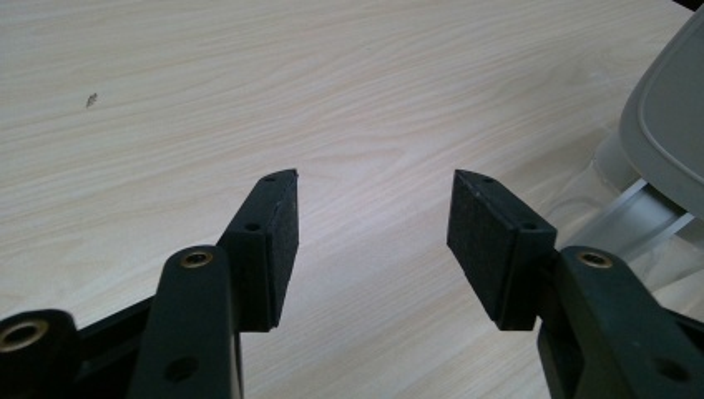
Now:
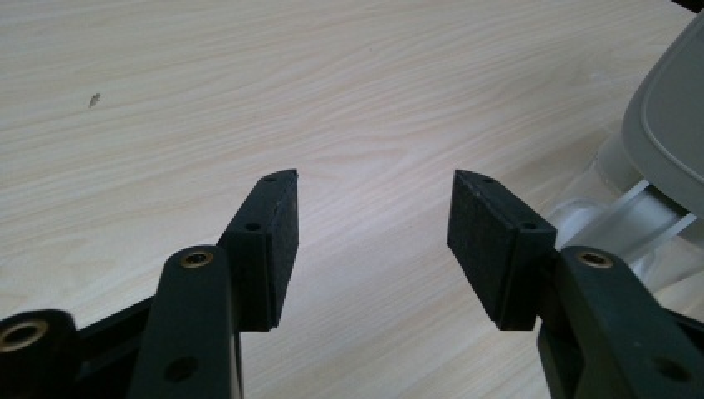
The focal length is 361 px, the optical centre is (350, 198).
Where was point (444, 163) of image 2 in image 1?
[442, 163]
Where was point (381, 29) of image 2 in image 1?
[379, 28]
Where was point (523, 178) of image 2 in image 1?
[522, 178]
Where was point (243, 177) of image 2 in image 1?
[241, 176]
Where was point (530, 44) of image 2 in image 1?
[529, 43]
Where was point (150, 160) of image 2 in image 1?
[147, 160]
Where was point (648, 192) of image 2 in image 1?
[645, 191]
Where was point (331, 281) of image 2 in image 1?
[329, 281]
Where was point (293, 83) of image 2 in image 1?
[291, 83]
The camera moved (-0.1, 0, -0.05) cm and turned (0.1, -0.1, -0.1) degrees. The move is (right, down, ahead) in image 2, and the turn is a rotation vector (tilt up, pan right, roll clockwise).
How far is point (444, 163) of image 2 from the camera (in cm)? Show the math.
In image 1: (442, 163)
Lens distortion: small
Without the rotation = (442, 163) rotated by (-0.1, 0.1, 0.1) degrees = (443, 164)
Disparity in x = 443 - 444 = -1 px, too small to triangulate
Depth by eye ≈ 26.3 cm
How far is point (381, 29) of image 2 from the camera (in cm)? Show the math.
In image 1: (379, 28)
Lens distortion: small
Without the rotation = (379, 28) rotated by (-0.1, 0.1, 0.1) degrees = (380, 29)
Disparity in x = 380 - 381 = -1 px, too small to triangulate
Depth by eye ≈ 36.6 cm
